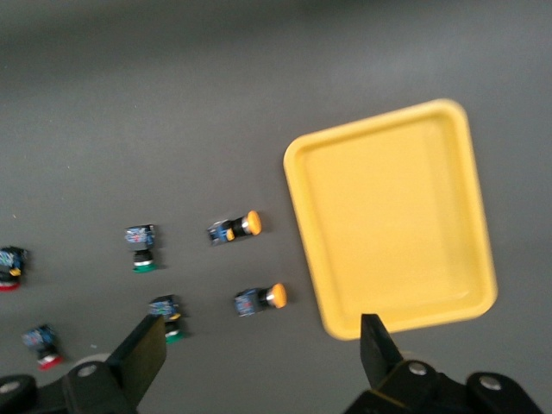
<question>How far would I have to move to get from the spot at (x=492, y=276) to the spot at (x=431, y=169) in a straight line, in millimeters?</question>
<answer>188 mm</answer>
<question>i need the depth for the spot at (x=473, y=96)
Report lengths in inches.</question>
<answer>19.1 in</answer>
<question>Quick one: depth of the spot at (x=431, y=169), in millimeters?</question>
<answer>509 mm</answer>
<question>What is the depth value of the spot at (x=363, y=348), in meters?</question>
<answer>0.144 m</answer>
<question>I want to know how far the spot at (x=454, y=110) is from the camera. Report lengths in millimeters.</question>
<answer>471 mm</answer>
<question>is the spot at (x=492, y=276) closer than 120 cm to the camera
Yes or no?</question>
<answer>yes</answer>
